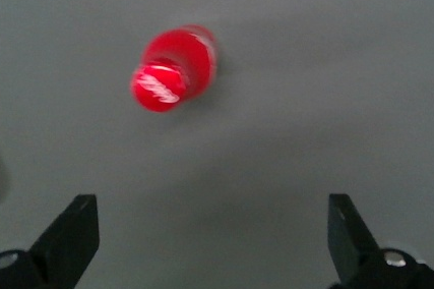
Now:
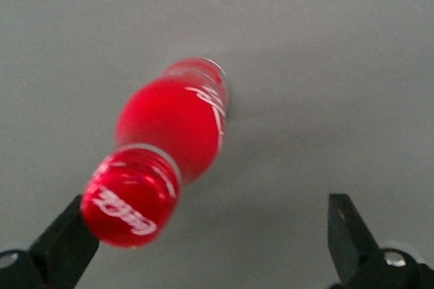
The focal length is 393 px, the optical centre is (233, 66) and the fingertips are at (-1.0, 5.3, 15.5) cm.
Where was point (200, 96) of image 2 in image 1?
[200, 40]
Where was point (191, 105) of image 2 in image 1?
[194, 43]
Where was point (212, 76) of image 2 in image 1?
[207, 35]
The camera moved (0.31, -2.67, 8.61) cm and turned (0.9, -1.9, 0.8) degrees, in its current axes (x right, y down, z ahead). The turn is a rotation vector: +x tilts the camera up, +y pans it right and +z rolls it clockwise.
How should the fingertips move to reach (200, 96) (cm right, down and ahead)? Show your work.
Same point in image 1: (200, 40)
Lens distortion: small
With the camera's turn undone = (200, 40) rotated by (-0.9, 1.9, -0.8) degrees = (213, 47)
Parallax in y = 47 - 96 = -49 px
Pixels from centre = 47 - 66 = -19 px
Depth = (focal length * move down - pixels from centre * move ahead) / parallax = (393 * (-2.67) - (-19) * 8.61) / (-49) = (-1049.31 - (-163.59)) / (-49) = -885.72 / (-49) = 18.1 cm
Right of the camera = (x - centre x) * depth / focal length = (200 - 233) * 18.1 / 393 = -1.5 cm
Down from the camera = (y - centre y) * depth / focal length = (96 - 66) * 18.1 / 393 = 1.4 cm
From the fingertips = (right, down, depth) - fingertips = (-1.5, 1.4, 18.1) - (-1.0, 5.3, 15.5) = (-0.5, -3.9, 2.6) cm
Between the fingers? no
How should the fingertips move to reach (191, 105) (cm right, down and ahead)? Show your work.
Same point in image 1: (194, 43)
Lens distortion: small
With the camera's turn undone = (194, 43) rotated by (-0.9, 1.9, -0.8) degrees = (207, 50)
Parallax in y = 50 - 105 = -55 px
Pixels from centre = 50 - 66 = -16 px
Depth = (focal length * move down - pixels from centre * move ahead) / parallax = (393 * (-2.67) - (-16) * 8.61) / (-55) = (-1049.31 - (-137.76)) / (-55) = -911.55 / (-55) = 16.6 cm
Right of the camera = (x - centre x) * depth / focal length = (191 - 233) * 16.6 / 393 = -1.8 cm
Down from the camera = (y - centre y) * depth / focal length = (105 - 66) * 16.6 / 393 = 1.6 cm
From the fingertips = (right, down, depth) - fingertips = (-1.8, 1.6, 16.6) - (-1.0, 5.3, 15.5) = (-0.8, -3.7, 1.1) cm
Between the fingers? no
